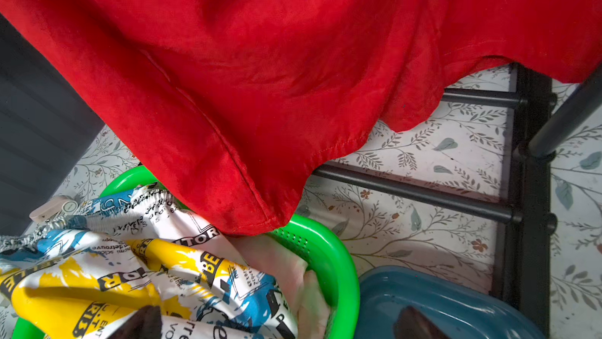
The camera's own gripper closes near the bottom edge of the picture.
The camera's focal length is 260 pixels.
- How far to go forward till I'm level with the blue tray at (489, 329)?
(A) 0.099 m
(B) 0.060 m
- A
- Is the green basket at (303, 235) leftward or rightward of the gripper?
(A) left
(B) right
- B
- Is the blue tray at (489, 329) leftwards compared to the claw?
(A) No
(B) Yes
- A
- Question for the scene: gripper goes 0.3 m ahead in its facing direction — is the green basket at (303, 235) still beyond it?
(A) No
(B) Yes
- A
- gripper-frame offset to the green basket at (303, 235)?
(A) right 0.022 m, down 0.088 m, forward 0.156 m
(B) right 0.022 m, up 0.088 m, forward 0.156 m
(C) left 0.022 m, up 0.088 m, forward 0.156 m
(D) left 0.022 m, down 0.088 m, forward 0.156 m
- A
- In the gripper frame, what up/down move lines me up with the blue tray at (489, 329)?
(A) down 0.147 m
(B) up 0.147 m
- A
